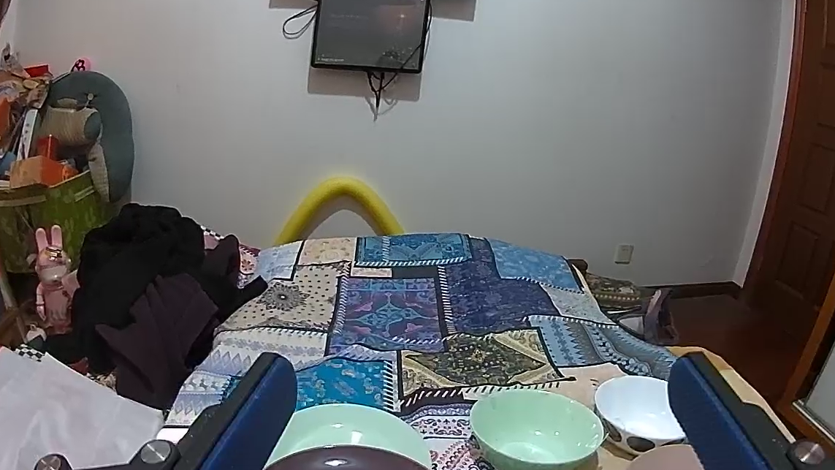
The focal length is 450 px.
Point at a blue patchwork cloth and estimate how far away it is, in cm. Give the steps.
Position in the image: (387, 249)
Edges: (356, 251), (470, 248)
Span in the image = √((470 − 356)² + (251 − 248)²) = 114 px
Physical span ≈ 25.0 cm
Depth = focal length × physical span ÷ span in the image = 450 × 25.0 ÷ 114 = 98.7 cm
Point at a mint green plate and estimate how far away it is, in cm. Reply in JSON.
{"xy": [330, 425], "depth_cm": 45.7}
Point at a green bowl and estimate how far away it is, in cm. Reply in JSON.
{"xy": [533, 434], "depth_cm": 47.4}
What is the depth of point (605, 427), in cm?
46.4
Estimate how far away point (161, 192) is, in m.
1.40
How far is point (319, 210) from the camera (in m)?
1.58
